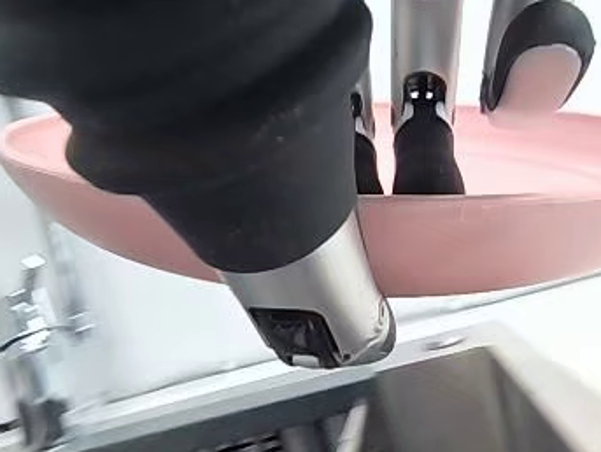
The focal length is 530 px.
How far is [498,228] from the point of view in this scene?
9.3 cm

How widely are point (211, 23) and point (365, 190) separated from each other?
7.7 cm

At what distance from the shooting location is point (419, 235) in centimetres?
9.3

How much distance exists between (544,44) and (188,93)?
9.7cm

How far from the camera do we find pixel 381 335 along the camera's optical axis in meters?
0.10

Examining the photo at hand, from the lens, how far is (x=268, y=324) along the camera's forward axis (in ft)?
0.29

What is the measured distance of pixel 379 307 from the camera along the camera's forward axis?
0.309ft

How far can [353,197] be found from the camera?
7.6 centimetres

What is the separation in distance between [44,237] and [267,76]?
46.7 cm

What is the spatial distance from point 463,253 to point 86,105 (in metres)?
0.07

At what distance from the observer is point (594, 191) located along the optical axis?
9.2 centimetres

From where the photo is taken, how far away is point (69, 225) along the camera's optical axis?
12.4 centimetres

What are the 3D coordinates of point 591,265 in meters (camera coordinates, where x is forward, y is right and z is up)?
(0.103, 0.059, -0.008)

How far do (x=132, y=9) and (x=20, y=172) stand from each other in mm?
93

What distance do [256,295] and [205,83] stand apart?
0.129ft

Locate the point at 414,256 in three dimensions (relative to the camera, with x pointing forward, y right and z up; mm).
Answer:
(95, 21, -6)

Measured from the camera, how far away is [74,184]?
111 millimetres

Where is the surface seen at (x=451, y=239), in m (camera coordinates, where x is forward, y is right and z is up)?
(0.093, 0.027, -0.002)
